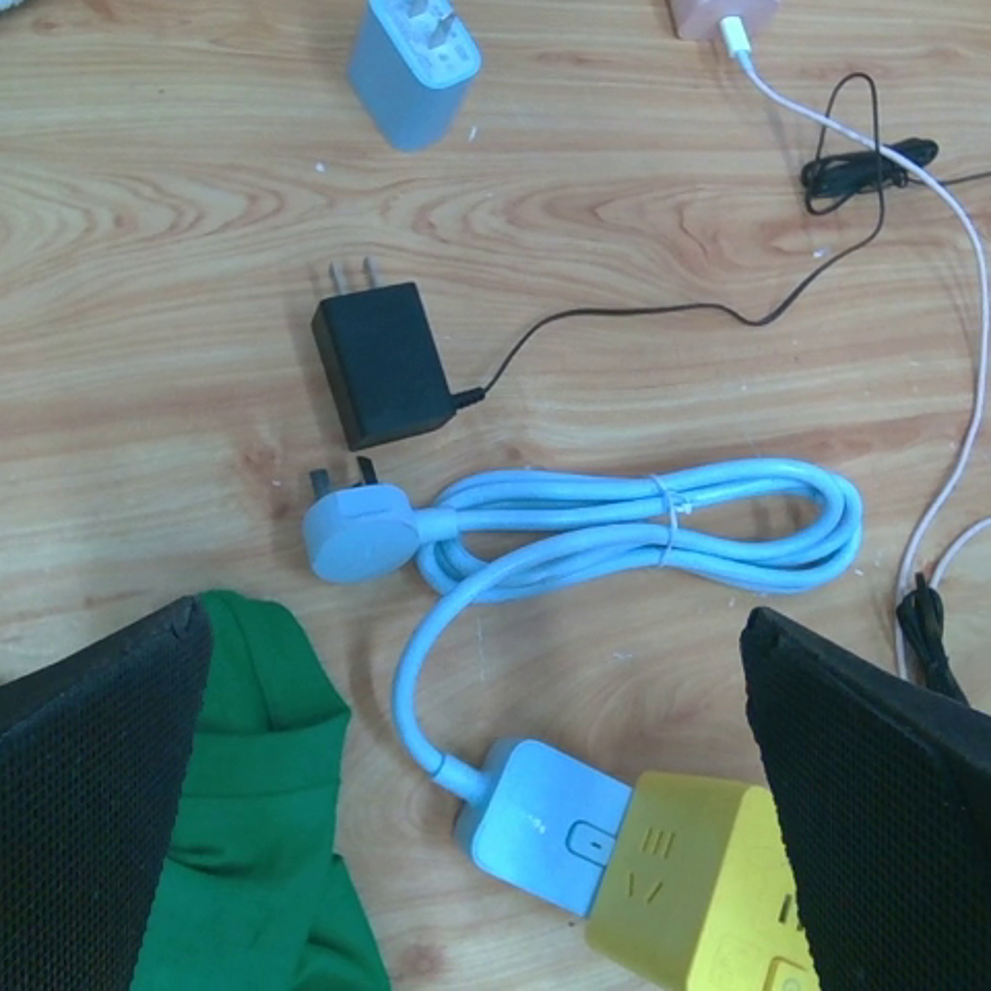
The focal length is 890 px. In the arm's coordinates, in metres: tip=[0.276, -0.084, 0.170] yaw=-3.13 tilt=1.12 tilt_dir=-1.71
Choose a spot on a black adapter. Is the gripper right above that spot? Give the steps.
Black adapter: at (382, 372)
Where the gripper would land: (329, 660)
Error right in the picture ≈ 0.009 m
Error up in the picture ≈ 0.092 m
Picture right, in the arm's axes = (cos(yaw), sin(yaw)) = (cos(-3.13), sin(-3.13)) = (-1.000, -0.012)
Picture up, in the arm's axes = (-sin(yaw), cos(yaw)) = (0.012, -1.000)
Move = error right × picture right + error up × picture up = 0.009 × (-1.000, -0.012) + 0.092 × (0.012, -1.000) = (-0.008, -0.092) m
New position = tip + move = (0.276, -0.084) + (-0.008, -0.092) = (0.268, -0.176) m
Distance to move = √((-0.008)² + (-0.092)²) = 0.092 m
Lined up (within 0.02 m)? 0.092 ≥ 0.02, so no
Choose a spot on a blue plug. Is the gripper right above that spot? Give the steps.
Blue plug: at (358, 539)
Where the gripper would land: (329, 660)
Error right in the picture ≈ 0.003 m
Error up in the picture ≈ 0.035 m
Picture right, in the arm's axes = (cos(yaw), sin(yaw)) = (cos(-3.13), sin(-3.13)) = (-1.000, -0.012)
Picture up, in the arm's axes = (-sin(yaw), cos(yaw)) = (0.012, -1.000)
Move = error right × picture right + error up × picture up = 0.003 × (-1.000, -0.012) + 0.035 × (0.012, -1.000) = (-0.003, -0.035) m
New position = tip + move = (0.276, -0.084) + (-0.003, -0.035) = (0.273, -0.119) m
Distance to move = √((-0.003)² + (-0.035)²) = 0.035 m
Lined up (within 0.02 m)? 0.035 ≥ 0.02, so no
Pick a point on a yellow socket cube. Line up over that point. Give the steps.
Yellow socket cube: at (696, 909)
Where the gripper would land: (329, 660)
Error right in the picture ≈ 0.091 m
Error up in the picture ≈ -0.067 m
Picture right, in the arm's axes = (cos(yaw), sin(yaw)) = (cos(-3.13), sin(-3.13)) = (-1.000, -0.012)
Picture up, in the arm's axes = (-sin(yaw), cos(yaw)) = (0.012, -1.000)
Move = error right × picture right + error up × picture up = 0.091 × (-1.000, -0.012) + (-0.067) × (0.012, -1.000) = (-0.092, 0.066) m
New position = tip + move = (0.276, -0.084) + (-0.092, 0.066) = (0.184, -0.018) m
Distance to move = √((-0.092)² + 0.066²) = 0.113 m
Lined up before the move (within 0.02 m)? 0.113 ≥ 0.02, so no
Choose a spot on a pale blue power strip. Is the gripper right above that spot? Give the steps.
Pale blue power strip: at (535, 810)
Where the gripper would land: (329, 660)
Error right in the picture ≈ 0.065 m
Error up in the picture ≈ -0.047 m
Picture right, in the arm's axes = (cos(yaw), sin(yaw)) = (cos(-3.13), sin(-3.13)) = (-1.000, -0.012)
Picture up, in the arm's axes = (-sin(yaw), cos(yaw)) = (0.012, -1.000)
Move = error right × picture right + error up × picture up = 0.065 × (-1.000, -0.012) + (-0.047) × (0.012, -1.000) = (-0.066, 0.046) m
New position = tip + move = (0.276, -0.084) + (-0.066, 0.046) = (0.210, -0.038) m
Distance to move = √((-0.066)² + 0.046²) = 0.080 m
Lined up (within 0.02 m)? 0.080 ≥ 0.02, so no
